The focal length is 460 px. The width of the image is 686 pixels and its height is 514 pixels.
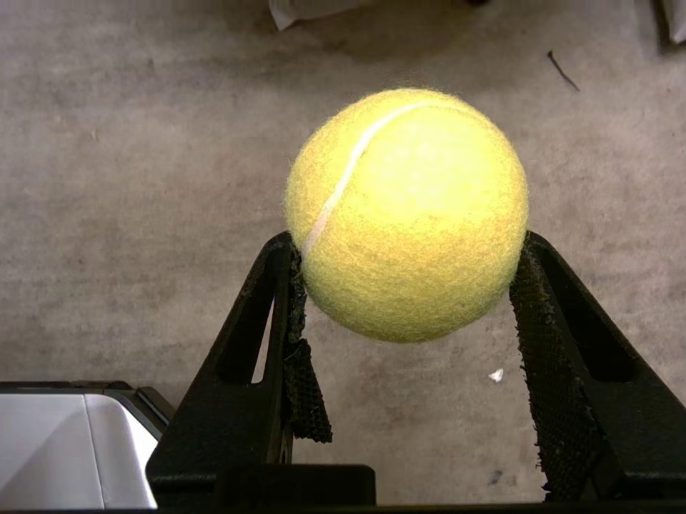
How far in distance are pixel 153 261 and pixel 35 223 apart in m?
0.188

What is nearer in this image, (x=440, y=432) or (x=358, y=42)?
(x=440, y=432)

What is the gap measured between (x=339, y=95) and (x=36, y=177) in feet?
1.526

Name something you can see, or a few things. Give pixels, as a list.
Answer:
- tennis ball [406, 214]

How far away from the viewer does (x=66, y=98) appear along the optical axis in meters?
0.729

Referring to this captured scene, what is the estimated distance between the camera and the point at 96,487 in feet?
1.196

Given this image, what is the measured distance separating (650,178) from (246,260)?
1.942ft

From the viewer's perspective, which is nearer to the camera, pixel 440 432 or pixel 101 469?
pixel 101 469

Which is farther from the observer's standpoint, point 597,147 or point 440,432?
point 597,147

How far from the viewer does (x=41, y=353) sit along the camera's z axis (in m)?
0.636

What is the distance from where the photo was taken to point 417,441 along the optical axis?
1.910 ft

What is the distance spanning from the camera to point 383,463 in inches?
22.66

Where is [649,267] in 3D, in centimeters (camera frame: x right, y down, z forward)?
(42.5, 1.4, 62.5)

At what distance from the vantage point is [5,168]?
705 mm

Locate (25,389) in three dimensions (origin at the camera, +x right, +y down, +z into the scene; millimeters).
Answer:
(-263, 110, 394)

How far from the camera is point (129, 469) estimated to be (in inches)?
14.45

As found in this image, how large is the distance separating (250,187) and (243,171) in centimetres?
2.8

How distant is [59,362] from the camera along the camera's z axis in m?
0.632
